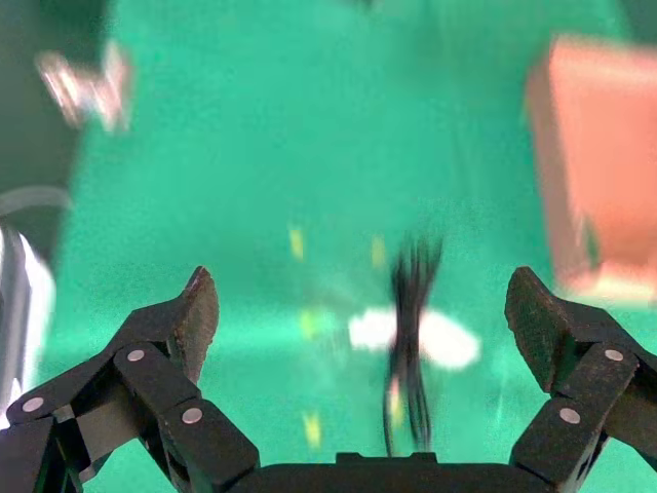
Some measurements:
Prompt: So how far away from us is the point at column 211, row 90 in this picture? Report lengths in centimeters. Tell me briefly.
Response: The point at column 211, row 90 appears at a camera distance of 39.3 cm.

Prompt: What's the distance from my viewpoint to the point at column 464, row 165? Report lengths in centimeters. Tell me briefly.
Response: The point at column 464, row 165 is at a depth of 41.0 cm.

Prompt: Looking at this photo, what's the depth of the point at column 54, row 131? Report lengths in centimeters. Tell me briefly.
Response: The camera sees the point at column 54, row 131 at a depth of 35.5 cm.

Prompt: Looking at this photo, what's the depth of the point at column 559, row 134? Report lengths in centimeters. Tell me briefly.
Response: From the lens, the point at column 559, row 134 is about 40.6 cm away.

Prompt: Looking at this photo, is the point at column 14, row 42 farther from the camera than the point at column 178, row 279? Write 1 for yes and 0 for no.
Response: 1

